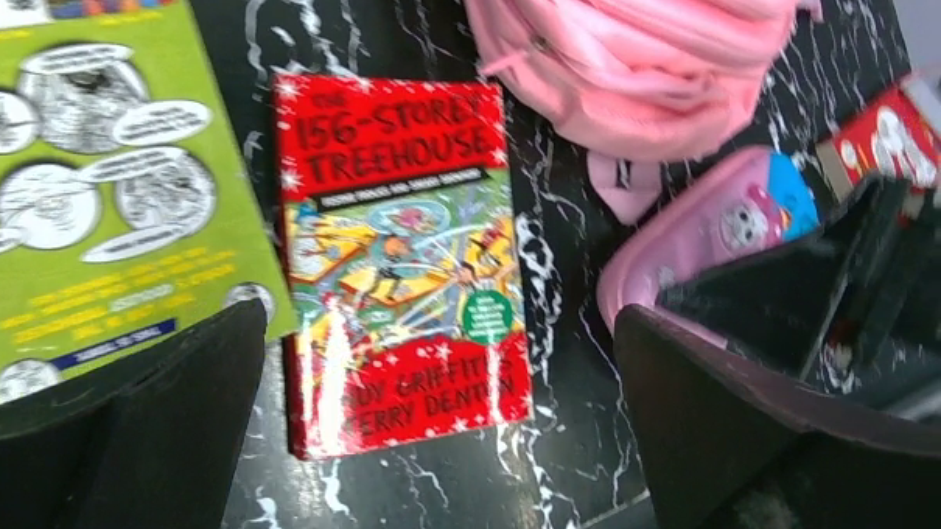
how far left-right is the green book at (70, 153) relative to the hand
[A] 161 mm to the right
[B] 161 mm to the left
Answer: [B]
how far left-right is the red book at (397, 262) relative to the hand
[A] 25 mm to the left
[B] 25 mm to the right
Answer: [A]
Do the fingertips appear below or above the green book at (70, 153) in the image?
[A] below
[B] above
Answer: [A]
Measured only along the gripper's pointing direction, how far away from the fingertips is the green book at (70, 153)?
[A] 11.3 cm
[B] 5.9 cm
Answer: [A]
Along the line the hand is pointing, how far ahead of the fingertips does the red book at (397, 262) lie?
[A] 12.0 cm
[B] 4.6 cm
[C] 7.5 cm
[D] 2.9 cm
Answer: [A]
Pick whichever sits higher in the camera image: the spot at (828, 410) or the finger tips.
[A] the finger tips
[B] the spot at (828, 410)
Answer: [A]
